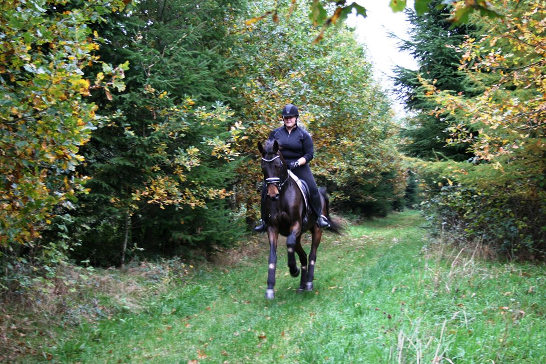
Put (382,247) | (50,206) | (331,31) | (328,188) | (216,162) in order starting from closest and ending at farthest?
(331,31) < (50,206) < (216,162) < (382,247) < (328,188)

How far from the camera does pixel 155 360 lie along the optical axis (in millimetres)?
5605

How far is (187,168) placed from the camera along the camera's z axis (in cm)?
959

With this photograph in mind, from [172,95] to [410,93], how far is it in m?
12.1

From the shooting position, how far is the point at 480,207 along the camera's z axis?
11.7 m

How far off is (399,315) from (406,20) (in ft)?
52.8

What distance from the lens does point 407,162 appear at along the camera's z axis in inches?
549

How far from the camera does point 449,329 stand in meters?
5.41

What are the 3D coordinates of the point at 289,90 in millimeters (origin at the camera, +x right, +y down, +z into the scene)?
(493, -2810, 13555)

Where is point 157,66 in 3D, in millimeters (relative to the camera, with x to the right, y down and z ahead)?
(-2404, -2404, 9242)

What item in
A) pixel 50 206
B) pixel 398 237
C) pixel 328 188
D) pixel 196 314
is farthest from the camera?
pixel 328 188

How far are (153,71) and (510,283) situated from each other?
312 inches

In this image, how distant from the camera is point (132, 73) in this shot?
917 centimetres

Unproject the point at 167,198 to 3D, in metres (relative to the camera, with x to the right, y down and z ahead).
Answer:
(-2.23, 0.35, 9.36)

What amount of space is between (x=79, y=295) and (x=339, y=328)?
439 cm

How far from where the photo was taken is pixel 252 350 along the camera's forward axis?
224 inches

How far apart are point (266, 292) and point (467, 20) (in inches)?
251

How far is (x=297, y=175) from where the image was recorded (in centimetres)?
900

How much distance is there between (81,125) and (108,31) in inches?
149

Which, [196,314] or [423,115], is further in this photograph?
[423,115]

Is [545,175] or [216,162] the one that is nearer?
[545,175]

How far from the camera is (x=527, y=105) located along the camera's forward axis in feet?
26.2

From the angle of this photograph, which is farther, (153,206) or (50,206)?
(153,206)
